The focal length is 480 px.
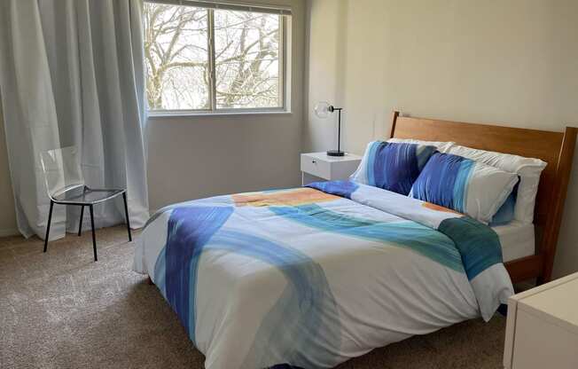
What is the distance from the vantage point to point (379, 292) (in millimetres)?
2008

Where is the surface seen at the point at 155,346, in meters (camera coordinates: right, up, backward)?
(-0.62, -0.76, -2.25)

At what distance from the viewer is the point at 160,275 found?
2.51 meters

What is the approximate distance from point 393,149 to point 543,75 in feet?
3.14

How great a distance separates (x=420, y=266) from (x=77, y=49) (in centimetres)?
301

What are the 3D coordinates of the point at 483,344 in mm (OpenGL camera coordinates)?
(916, -753, -2270)

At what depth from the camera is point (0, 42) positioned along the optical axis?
3.44 meters

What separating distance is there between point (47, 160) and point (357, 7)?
269 cm

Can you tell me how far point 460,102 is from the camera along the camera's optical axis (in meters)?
3.18

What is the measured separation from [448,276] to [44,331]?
6.43ft

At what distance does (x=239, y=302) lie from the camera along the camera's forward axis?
5.80ft

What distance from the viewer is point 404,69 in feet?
11.8

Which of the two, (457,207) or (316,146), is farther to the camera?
(316,146)

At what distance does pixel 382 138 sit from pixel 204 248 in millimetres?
2193

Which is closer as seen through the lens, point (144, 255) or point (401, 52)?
point (144, 255)

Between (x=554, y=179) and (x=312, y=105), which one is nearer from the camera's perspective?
(x=554, y=179)

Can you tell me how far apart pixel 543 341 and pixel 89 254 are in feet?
9.91

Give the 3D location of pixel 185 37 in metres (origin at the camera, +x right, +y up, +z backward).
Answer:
(-0.91, 1.29, -4.25)

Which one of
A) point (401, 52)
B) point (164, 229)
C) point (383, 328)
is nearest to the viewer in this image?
point (383, 328)

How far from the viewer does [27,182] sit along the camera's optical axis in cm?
368

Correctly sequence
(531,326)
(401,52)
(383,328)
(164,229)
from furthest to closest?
(401,52) → (164,229) → (383,328) → (531,326)

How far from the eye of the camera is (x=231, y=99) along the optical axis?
15.0 ft

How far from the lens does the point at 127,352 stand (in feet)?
7.23
